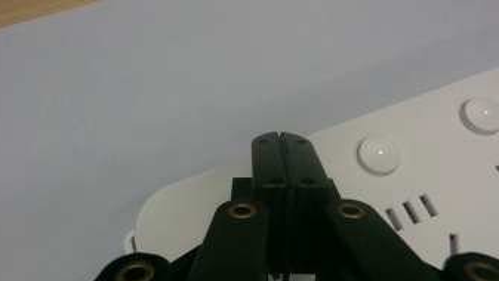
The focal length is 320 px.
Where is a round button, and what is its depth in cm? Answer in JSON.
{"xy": [379, 151], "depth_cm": 11.2}
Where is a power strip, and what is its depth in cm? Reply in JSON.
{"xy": [453, 158], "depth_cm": 11.1}
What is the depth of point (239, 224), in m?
0.07
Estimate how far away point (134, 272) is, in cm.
6.1
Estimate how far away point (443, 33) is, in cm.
17.2
